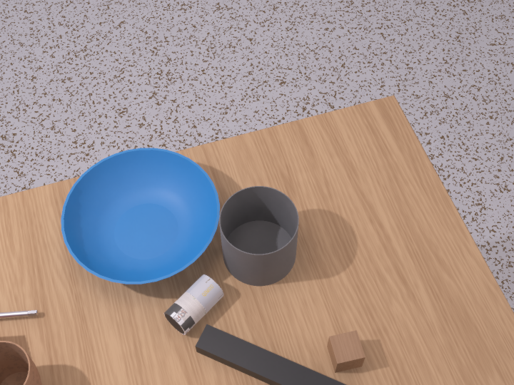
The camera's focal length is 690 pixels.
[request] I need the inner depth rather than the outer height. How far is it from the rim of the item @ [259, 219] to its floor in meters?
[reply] 0.075 m
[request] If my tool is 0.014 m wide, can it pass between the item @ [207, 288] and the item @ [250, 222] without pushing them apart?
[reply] yes
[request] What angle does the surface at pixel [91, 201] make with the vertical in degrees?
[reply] 42 degrees
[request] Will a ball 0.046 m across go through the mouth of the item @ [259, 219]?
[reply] yes
